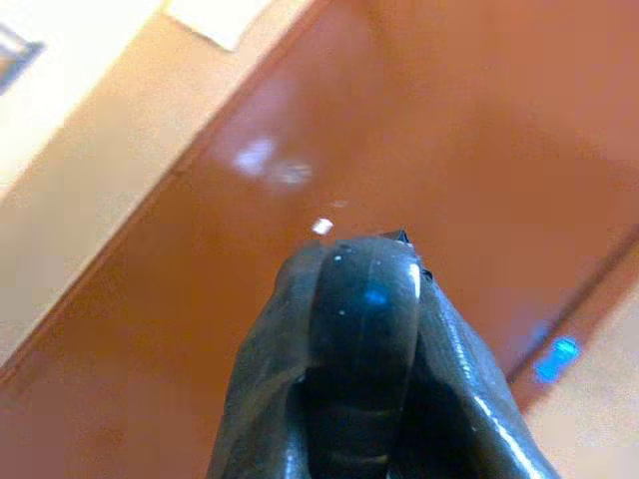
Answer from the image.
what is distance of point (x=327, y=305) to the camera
about 6.1cm
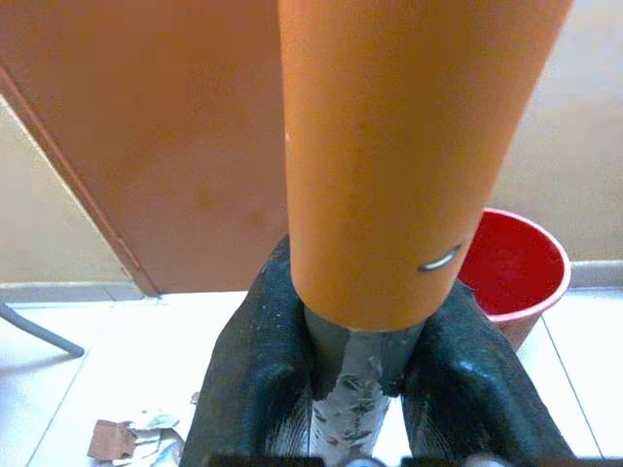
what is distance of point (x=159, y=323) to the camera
about 103.4cm
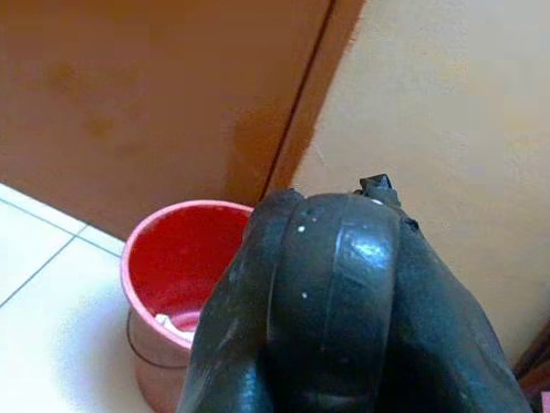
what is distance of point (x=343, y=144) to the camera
about 63.9cm
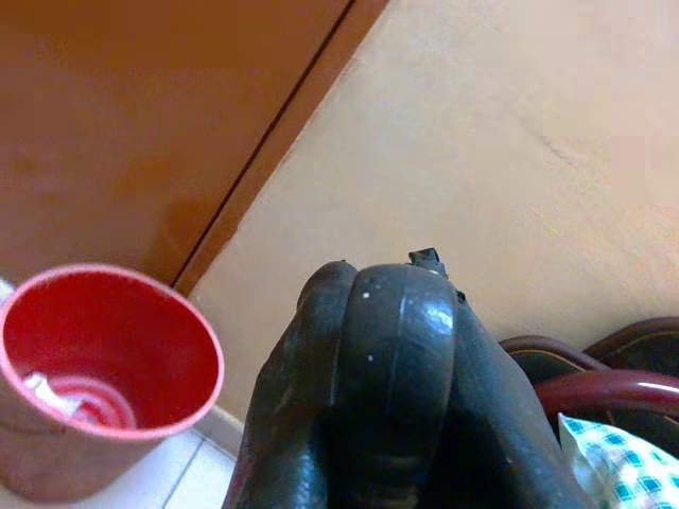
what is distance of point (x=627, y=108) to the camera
about 49.6cm
